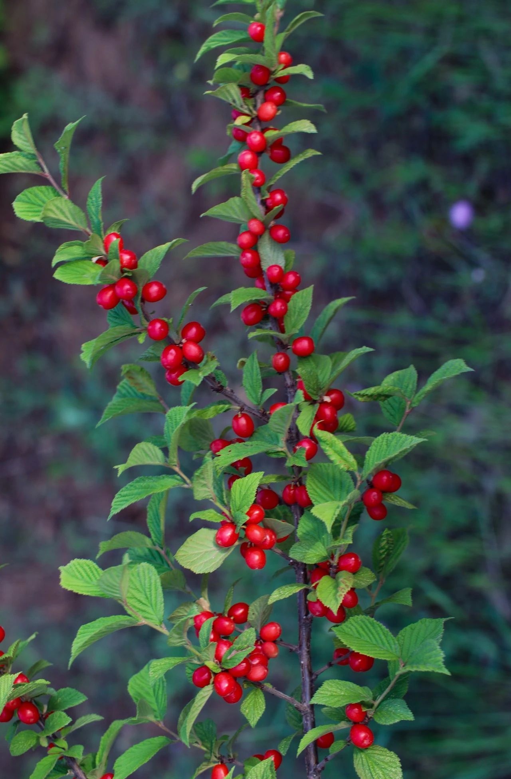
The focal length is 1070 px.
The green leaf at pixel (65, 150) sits 47 centimeters from the camera.
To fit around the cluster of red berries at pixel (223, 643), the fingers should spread 4 centimeters.
